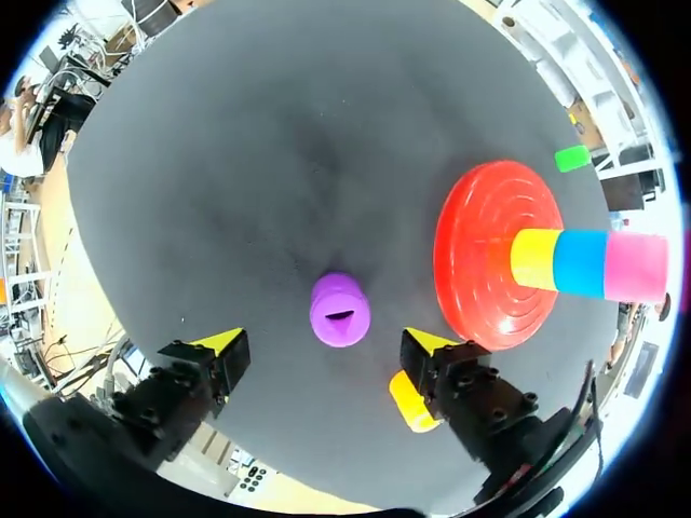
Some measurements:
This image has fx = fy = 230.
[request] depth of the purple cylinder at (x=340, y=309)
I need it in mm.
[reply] Roughly 107 mm.
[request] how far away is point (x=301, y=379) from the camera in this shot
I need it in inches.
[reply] I'd estimate 6.4 in.
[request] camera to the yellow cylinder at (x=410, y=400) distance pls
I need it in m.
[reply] The camera is 0.130 m from the yellow cylinder at (x=410, y=400).
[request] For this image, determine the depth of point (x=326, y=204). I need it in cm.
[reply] The depth is 15.7 cm.
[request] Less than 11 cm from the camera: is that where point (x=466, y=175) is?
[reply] No
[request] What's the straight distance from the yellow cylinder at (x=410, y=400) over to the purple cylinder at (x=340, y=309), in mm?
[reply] ~97 mm
